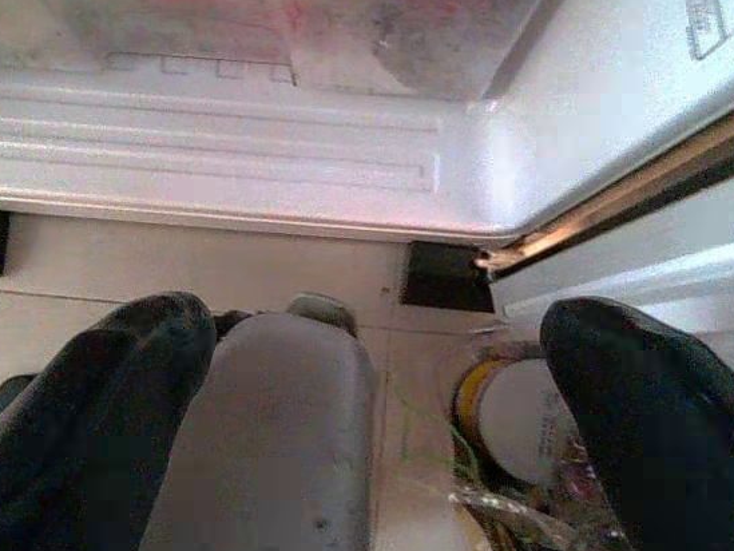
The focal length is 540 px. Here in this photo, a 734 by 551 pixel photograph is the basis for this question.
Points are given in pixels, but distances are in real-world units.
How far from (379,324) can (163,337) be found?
0.523 meters

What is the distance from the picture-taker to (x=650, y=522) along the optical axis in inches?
3.06

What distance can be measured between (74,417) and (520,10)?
36.1cm

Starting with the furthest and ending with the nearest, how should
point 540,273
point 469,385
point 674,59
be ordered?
1. point 469,385
2. point 540,273
3. point 674,59

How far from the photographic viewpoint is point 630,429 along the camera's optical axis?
8.2 cm

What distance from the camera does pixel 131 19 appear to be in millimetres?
402

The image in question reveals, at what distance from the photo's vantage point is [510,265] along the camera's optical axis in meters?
0.499

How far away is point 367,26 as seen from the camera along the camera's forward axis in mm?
383

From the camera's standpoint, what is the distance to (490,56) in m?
0.407

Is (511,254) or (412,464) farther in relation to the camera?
(412,464)

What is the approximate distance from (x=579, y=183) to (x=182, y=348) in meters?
0.330

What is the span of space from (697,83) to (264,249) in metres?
0.433

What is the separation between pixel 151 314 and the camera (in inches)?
3.27

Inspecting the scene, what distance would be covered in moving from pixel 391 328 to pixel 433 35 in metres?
0.316

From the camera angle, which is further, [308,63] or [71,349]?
[308,63]

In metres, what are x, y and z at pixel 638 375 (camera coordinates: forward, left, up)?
(0.078, -0.038, -0.014)

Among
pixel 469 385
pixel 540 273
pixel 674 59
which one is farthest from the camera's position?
pixel 469 385

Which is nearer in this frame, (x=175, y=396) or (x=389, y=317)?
(x=175, y=396)

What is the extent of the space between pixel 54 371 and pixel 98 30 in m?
0.445

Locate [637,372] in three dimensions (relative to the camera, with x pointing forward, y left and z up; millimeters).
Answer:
(78, -38, -14)

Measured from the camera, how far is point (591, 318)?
0.297 feet

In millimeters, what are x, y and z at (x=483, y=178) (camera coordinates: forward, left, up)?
(502, -106, 89)

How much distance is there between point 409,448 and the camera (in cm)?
60.3
